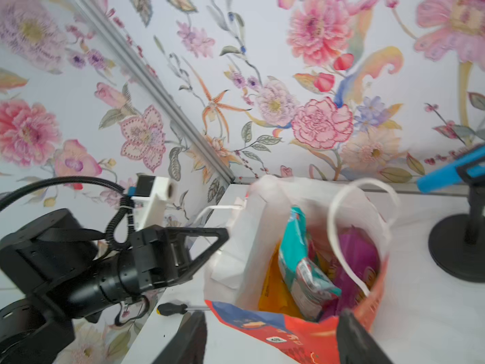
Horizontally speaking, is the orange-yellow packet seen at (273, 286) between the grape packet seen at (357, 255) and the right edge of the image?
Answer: No
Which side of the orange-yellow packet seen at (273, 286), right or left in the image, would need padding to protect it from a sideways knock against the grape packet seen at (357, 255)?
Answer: Right
